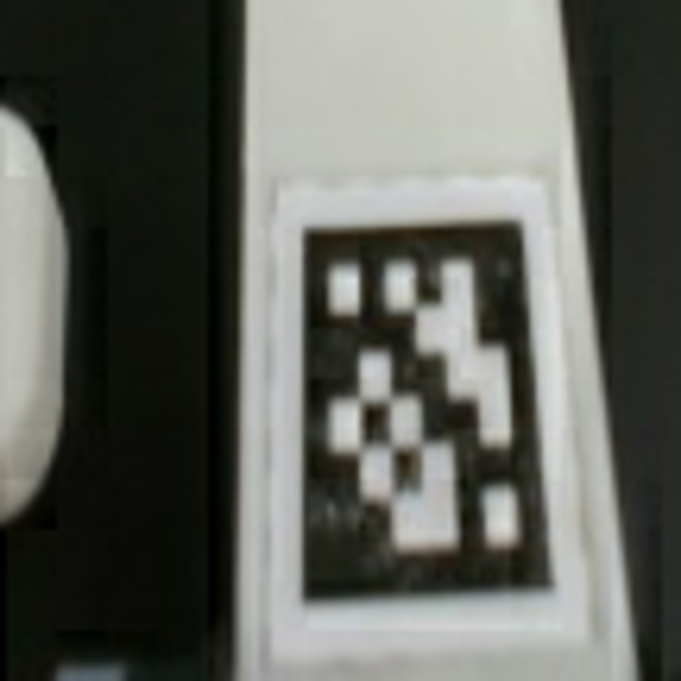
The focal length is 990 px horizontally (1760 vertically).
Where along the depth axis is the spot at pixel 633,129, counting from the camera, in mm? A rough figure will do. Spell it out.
One hundred eighty-one millimetres.
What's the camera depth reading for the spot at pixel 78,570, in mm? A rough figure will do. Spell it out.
One hundred sixty-three millimetres.
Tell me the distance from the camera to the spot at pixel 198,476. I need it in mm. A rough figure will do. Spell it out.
One hundred sixty-six millimetres.
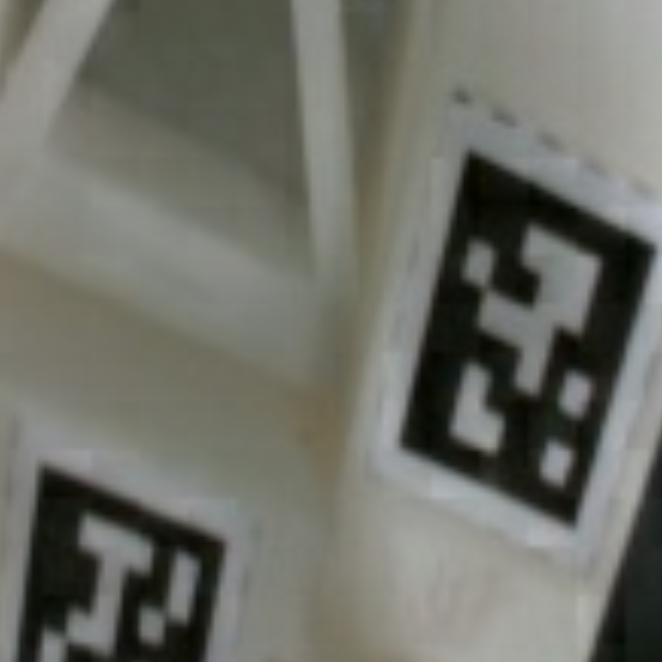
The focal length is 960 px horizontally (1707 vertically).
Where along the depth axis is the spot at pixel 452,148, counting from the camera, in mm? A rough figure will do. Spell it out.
Eighty-eight millimetres.
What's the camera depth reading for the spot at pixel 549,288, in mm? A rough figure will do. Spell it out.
Ninety-two millimetres.
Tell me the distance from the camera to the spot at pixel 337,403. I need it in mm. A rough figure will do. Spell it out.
One hundred three millimetres.
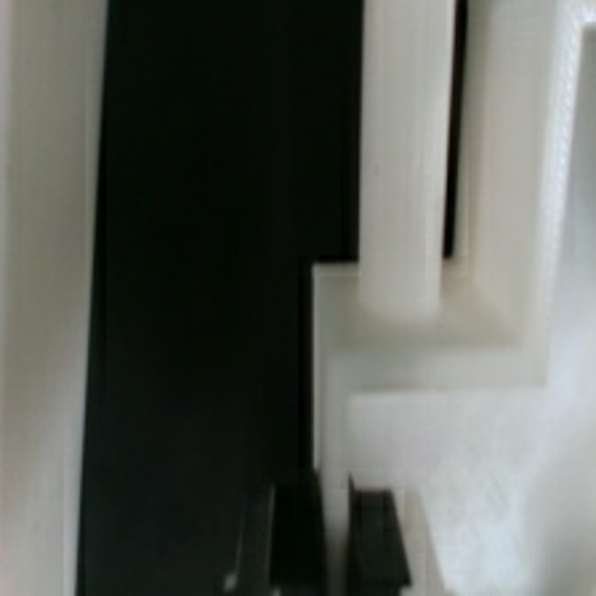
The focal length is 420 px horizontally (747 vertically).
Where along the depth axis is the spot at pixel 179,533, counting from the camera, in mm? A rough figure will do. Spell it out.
One hundred two millimetres.
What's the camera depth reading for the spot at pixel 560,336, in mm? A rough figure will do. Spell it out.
One hundred nine millimetres.
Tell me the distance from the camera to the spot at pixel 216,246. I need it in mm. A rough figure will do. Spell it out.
Ninety-one millimetres.
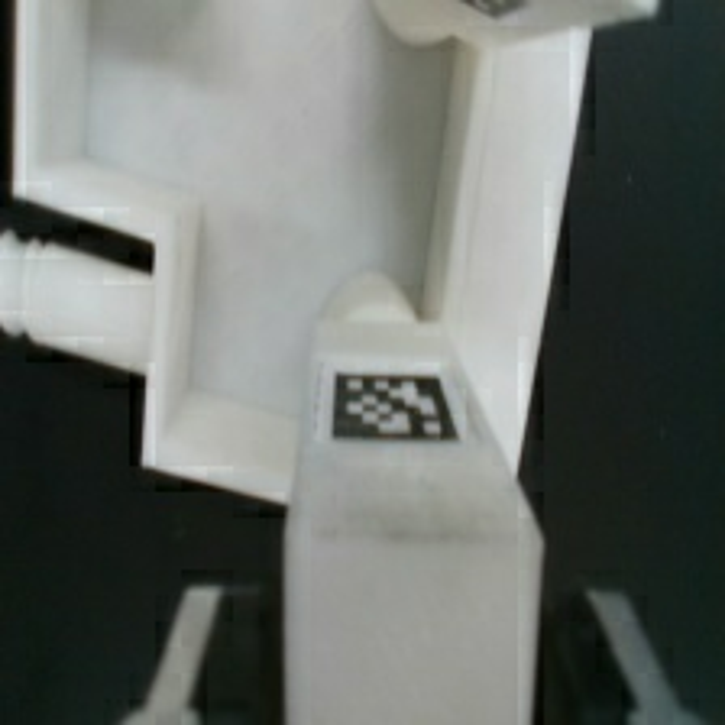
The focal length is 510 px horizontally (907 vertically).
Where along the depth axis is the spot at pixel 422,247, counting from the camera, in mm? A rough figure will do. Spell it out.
One hundred forty-eight millimetres.
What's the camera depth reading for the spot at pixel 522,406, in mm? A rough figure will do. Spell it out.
One hundred twenty-eight millimetres.
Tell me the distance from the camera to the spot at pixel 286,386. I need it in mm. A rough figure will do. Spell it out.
One hundred fifty-two millimetres.
